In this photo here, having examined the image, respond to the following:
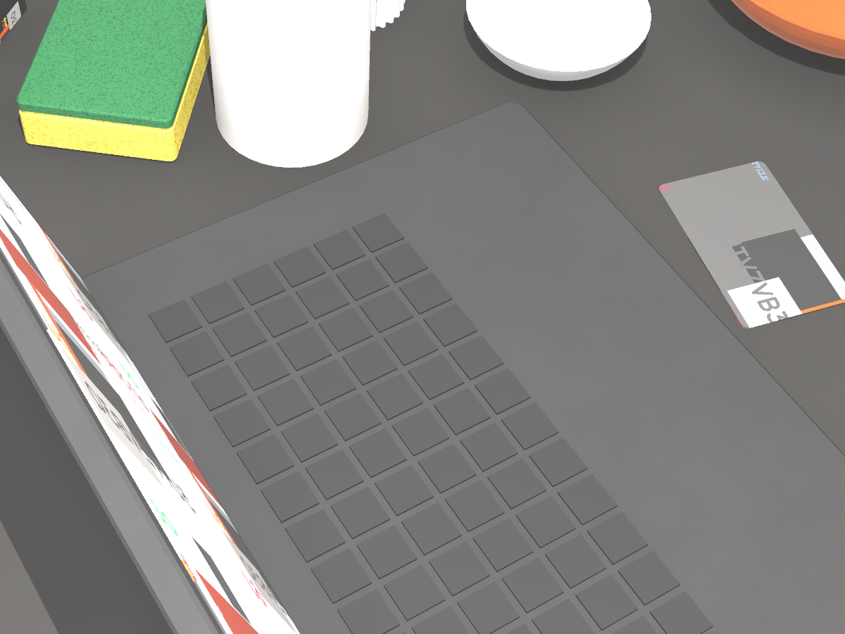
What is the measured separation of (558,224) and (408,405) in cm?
11.6

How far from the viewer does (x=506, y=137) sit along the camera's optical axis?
0.675 metres

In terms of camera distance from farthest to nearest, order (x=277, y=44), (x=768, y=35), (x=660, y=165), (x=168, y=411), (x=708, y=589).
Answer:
(x=768, y=35) → (x=660, y=165) → (x=277, y=44) → (x=168, y=411) → (x=708, y=589)

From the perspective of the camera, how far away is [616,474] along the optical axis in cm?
56.7

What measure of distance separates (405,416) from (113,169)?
0.190 metres

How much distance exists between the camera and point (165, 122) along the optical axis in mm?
651

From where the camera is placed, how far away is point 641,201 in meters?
0.671

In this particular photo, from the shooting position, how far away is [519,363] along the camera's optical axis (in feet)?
1.959

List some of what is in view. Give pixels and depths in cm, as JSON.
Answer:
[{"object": "bowl", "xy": [560, 34], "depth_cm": 73.1}]

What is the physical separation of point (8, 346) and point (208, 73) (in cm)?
17.7

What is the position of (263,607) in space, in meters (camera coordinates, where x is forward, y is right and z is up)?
(0.440, -0.047, -0.085)

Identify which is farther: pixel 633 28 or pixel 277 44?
pixel 633 28

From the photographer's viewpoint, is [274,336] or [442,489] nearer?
[442,489]

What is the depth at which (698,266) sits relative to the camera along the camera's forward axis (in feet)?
2.128

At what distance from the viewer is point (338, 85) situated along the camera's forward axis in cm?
64.5

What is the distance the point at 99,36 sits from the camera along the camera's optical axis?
0.681m

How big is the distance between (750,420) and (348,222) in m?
0.187

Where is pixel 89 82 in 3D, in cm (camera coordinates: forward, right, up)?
(66.2, -14.7, 10.4)
